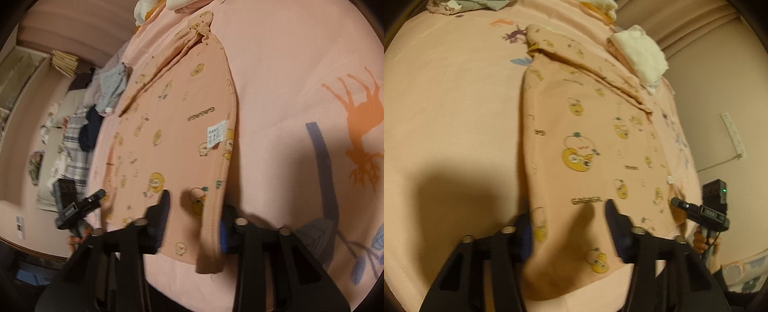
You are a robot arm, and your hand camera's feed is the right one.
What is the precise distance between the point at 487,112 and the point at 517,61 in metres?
0.106

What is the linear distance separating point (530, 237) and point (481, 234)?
3.6cm

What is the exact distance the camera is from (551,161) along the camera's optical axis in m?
0.130

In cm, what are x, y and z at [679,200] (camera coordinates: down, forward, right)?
(7.2, 23.9, 20.9)

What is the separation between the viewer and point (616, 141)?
0.681ft

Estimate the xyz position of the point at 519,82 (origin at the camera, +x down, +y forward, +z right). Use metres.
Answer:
(-0.096, 0.145, -0.066)

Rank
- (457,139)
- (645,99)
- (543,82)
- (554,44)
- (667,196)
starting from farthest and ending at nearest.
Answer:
(645,99)
(667,196)
(554,44)
(543,82)
(457,139)

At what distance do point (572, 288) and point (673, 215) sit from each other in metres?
0.274

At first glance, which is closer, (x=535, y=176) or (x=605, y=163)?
(x=535, y=176)

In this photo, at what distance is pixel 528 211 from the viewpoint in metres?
0.103

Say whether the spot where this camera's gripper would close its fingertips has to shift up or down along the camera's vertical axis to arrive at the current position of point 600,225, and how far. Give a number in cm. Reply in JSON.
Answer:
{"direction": "down", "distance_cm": 2.4}

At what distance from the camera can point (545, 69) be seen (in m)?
0.171

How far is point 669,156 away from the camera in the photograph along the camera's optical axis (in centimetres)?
36.5

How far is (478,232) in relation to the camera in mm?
77

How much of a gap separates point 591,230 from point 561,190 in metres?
0.047

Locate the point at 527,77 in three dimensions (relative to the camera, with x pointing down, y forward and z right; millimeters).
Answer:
(-101, 144, -55)

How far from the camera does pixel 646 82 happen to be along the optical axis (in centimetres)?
47.8

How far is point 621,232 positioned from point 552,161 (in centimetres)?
8.3

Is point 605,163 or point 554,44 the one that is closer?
point 605,163

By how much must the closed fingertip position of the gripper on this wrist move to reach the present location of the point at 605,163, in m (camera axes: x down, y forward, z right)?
(-0.037, 0.043, 0.036)

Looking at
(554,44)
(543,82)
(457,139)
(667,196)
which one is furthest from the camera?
(667,196)

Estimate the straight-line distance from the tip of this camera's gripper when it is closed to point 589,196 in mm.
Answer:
16

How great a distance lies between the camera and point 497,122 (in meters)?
0.112

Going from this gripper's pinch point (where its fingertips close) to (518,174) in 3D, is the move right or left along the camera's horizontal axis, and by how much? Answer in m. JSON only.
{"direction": "left", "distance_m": 0.044}

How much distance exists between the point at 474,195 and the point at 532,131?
75mm

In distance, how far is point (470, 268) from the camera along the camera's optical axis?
0.140ft

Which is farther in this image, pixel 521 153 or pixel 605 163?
pixel 605 163
